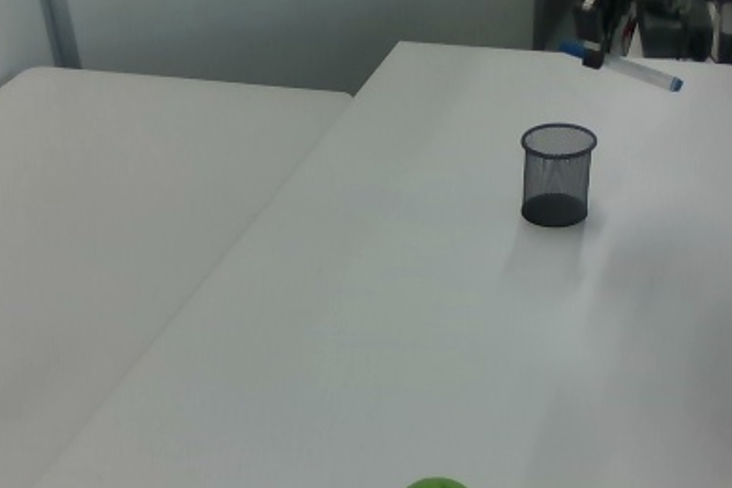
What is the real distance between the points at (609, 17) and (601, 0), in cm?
2.4
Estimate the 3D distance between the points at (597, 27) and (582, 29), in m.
0.03
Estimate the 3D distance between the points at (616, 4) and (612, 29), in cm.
5.7
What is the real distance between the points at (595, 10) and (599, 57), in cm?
9.3
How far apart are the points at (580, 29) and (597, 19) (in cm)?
3.0
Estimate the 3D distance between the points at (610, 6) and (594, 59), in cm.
6.3
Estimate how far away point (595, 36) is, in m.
1.21
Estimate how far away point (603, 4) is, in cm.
120.4
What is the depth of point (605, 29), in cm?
122.8
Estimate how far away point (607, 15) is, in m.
1.22
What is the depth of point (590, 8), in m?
1.18
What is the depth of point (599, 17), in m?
1.19
